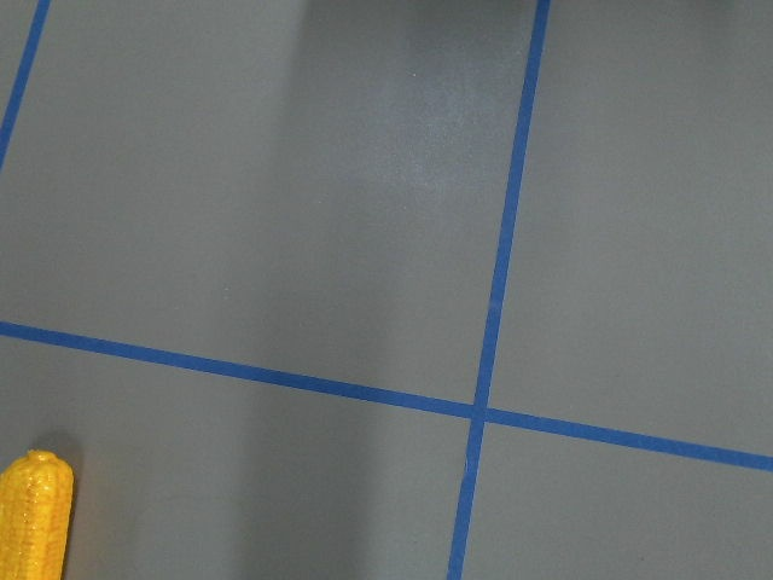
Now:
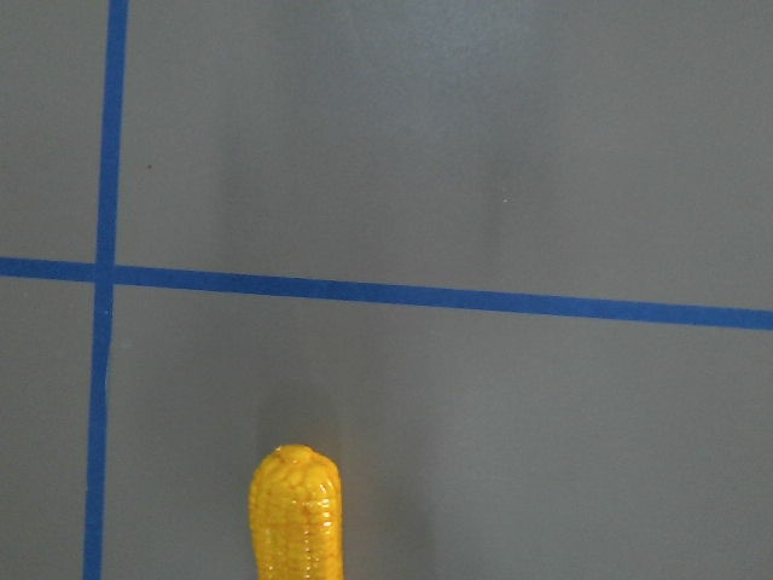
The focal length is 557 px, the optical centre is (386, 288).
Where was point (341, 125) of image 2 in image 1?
[96, 253]
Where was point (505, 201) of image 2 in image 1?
[193, 310]
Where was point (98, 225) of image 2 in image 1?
out of view
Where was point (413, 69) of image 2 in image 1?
[147, 223]
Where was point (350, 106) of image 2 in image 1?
[104, 242]
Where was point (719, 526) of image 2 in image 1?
[315, 555]
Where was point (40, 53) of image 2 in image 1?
out of view
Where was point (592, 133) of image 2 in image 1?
[253, 273]
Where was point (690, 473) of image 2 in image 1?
[297, 512]
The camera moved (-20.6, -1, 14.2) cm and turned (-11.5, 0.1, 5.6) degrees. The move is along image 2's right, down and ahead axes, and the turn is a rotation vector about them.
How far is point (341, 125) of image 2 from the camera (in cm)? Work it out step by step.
Same point in image 1: (96, 253)
Lens distortion: small
Corrected for the turn = (96, 253) rotated by (11.5, -0.1, -5.6) degrees = (79, 168)
Parallax in x = 79 - 341 = -262 px
Pixels from centre = 79 - 386 = -307 px
Depth = (focal length · move right - pixels from centre · move ahead) / parallax = (557 · (-20.6) - (-307) · 14.2) / (-262) = (-11474.2 - (-4359.4)) / (-262) = -7114.8 / (-262) = 27.2 cm
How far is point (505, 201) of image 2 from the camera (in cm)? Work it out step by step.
Same point in image 1: (193, 310)
Lens distortion: small
Corrected for the turn = (193, 310) rotated by (11.5, -0.1, -5.6) degrees = (188, 217)
Parallax in x = 188 - 505 = -317 px
Pixels from centre = 188 - 386 = -198 px
Depth = (focal length · move right - pixels from centre · move ahead) / parallax = (557 · (-20.6) - (-198) · 14.2) / (-317) = (-11474.2 - (-2811.6)) / (-317) = -8662.6 / (-317) = 27.3 cm
